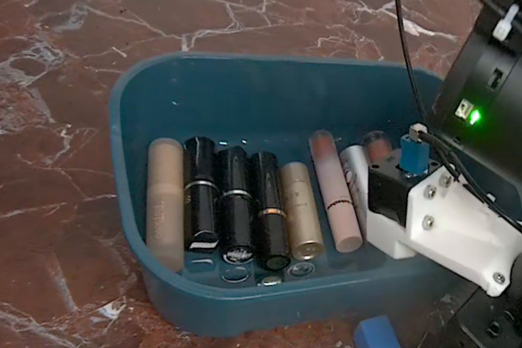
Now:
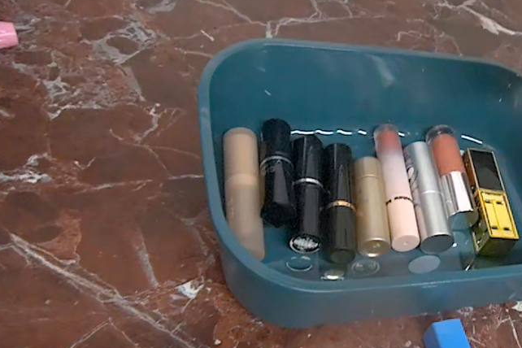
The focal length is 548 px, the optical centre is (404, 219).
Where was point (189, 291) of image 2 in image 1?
[111, 312]
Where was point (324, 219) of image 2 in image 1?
[255, 229]
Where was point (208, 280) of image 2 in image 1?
[130, 300]
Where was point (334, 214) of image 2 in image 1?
[265, 222]
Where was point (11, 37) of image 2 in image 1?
out of view
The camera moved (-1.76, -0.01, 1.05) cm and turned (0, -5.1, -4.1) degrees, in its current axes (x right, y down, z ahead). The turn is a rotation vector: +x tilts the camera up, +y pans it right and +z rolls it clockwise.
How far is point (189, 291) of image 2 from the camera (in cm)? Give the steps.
In image 1: (111, 312)
Lens distortion: small, but non-square pixels can throw off triangulation
Estimated depth ≈ 29.9 cm
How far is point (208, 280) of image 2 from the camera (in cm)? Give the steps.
In image 1: (130, 300)
Lens distortion: small, but non-square pixels can throw off triangulation
Estimated depth ≈ 30.6 cm
